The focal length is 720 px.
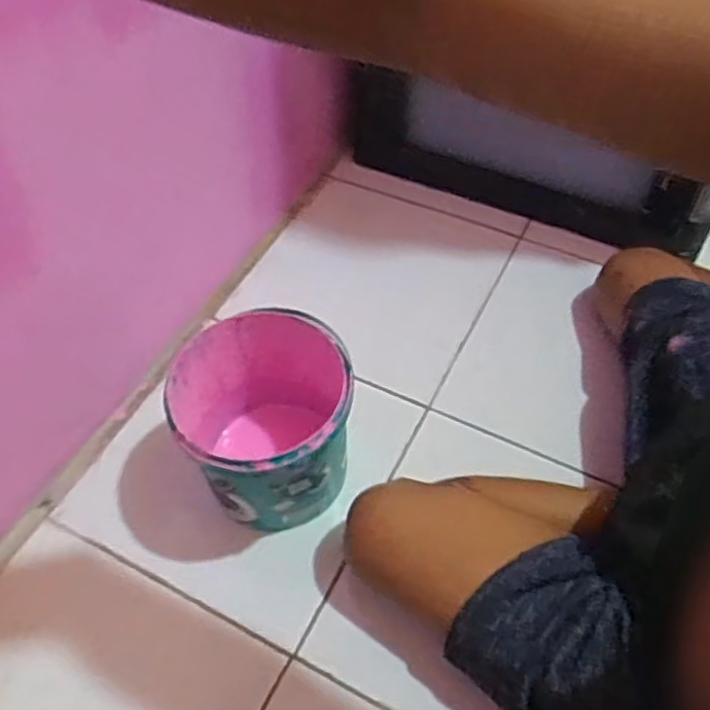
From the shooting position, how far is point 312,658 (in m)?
0.644

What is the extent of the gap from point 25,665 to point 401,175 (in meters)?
0.736

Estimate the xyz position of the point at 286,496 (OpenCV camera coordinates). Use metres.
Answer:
(-0.062, 0.129, 0.653)

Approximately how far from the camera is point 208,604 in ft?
2.228

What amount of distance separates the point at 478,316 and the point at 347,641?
43.2cm

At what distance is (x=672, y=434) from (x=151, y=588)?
19.67 inches

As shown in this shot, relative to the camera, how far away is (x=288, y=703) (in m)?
0.626

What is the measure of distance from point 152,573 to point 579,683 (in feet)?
1.298

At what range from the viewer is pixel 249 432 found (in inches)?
30.51

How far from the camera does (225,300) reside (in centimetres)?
87.2

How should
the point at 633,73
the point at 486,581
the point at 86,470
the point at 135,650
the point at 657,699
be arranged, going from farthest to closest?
1. the point at 86,470
2. the point at 135,650
3. the point at 486,581
4. the point at 657,699
5. the point at 633,73

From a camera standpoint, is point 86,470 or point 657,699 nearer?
point 657,699

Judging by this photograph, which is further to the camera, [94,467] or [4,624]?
[94,467]

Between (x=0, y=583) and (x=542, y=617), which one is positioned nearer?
(x=542, y=617)

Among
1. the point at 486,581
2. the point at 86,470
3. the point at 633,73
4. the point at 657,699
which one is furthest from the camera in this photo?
the point at 86,470

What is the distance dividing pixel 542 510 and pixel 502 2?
0.485m

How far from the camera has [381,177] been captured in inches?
39.33

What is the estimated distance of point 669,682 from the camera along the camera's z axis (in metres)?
0.528

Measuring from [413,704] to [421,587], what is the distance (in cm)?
11.2

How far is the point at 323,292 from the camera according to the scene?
893mm

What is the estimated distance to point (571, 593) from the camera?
570 millimetres

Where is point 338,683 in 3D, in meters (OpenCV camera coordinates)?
(-0.015, 0.291, 0.633)

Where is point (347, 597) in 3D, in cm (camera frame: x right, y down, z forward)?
(-0.7, 22.9, 67.8)
